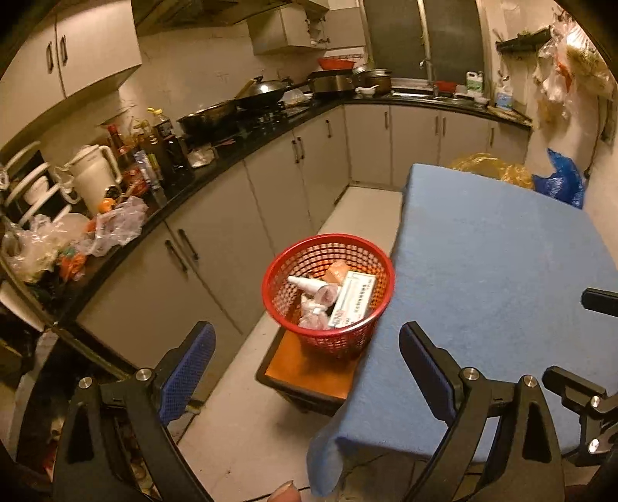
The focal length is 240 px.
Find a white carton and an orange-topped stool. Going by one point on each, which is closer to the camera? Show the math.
White carton: at (353, 299), depth ≈ 37.7 cm
Orange-topped stool: at (309, 371), depth ≈ 42.9 cm
Comparison: 37.7 < 42.9
Closer: white carton
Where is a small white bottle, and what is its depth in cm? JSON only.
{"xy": [305, 284], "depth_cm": 41.2}
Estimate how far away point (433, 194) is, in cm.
49.9
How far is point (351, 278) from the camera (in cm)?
40.5
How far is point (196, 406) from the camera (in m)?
0.820
